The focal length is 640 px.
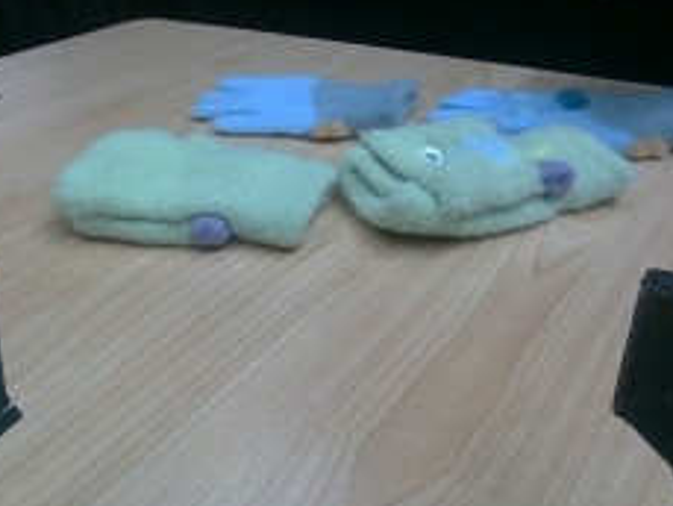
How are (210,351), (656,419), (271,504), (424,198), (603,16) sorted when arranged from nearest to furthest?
1. (656,419)
2. (271,504)
3. (210,351)
4. (424,198)
5. (603,16)

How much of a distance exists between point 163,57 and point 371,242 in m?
0.328

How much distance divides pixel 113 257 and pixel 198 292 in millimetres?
45

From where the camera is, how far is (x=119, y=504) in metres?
0.150

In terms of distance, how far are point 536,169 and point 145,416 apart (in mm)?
179

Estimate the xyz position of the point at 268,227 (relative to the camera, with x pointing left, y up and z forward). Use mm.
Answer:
(27, 10, 247)

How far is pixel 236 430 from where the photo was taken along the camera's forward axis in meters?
0.172

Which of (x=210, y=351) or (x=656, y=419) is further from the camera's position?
(x=210, y=351)

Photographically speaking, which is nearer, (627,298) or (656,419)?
(656,419)

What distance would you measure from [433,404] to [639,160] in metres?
0.205

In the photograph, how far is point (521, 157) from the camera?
0.265m

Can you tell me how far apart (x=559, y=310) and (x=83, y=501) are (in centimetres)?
16.0

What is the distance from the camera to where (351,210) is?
280 millimetres

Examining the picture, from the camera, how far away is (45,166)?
32.1cm

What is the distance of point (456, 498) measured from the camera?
0.157 m

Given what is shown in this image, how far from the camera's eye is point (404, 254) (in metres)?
0.252

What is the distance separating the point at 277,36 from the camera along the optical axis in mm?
552

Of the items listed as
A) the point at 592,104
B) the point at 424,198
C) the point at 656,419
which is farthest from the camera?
the point at 592,104

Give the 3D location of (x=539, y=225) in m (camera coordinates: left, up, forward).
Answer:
(-0.081, 0.011, 0.273)

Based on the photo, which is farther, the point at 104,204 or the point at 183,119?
the point at 183,119

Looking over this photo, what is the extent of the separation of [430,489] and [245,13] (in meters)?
0.718

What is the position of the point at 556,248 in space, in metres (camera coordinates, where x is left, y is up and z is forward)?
(-0.083, 0.002, 0.256)

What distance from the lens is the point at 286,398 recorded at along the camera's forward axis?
18.3 cm
